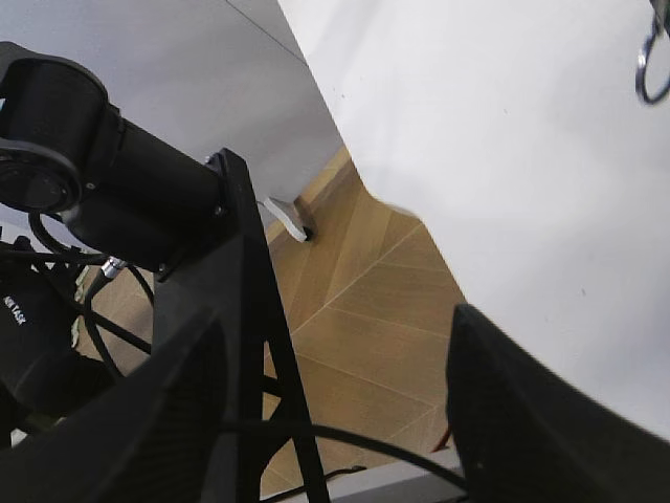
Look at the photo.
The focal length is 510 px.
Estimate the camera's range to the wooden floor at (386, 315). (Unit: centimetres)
around 139.3 centimetres
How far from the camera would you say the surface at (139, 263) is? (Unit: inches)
around 16.5 inches
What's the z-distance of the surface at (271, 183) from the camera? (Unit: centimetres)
around 163.4 centimetres
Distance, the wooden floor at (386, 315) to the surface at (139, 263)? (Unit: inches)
around 40.8 inches
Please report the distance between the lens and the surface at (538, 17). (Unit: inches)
around 12.3 inches
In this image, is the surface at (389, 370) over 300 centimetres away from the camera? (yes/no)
no
